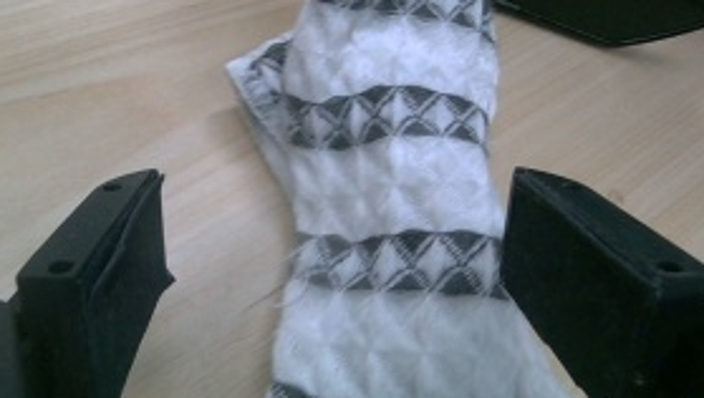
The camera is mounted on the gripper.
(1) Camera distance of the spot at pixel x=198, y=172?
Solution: 147 mm.
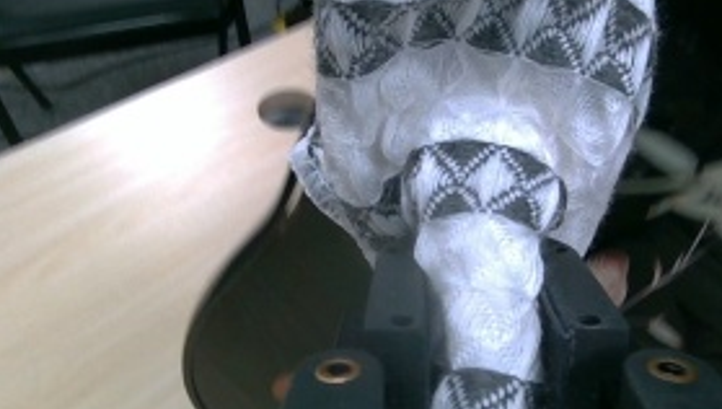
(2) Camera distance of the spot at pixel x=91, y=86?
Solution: 1473 mm.
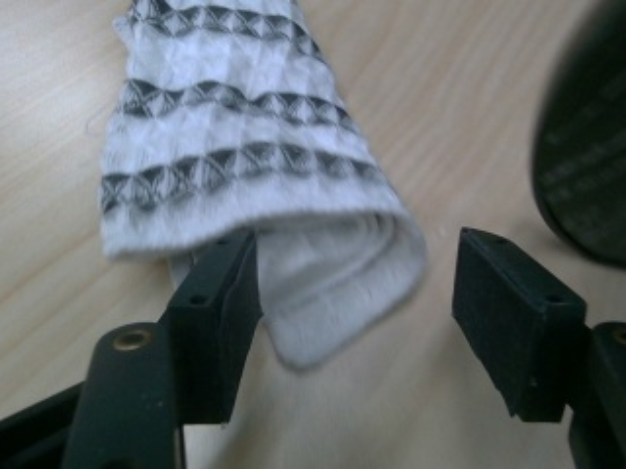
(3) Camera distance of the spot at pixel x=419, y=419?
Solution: 113 mm.
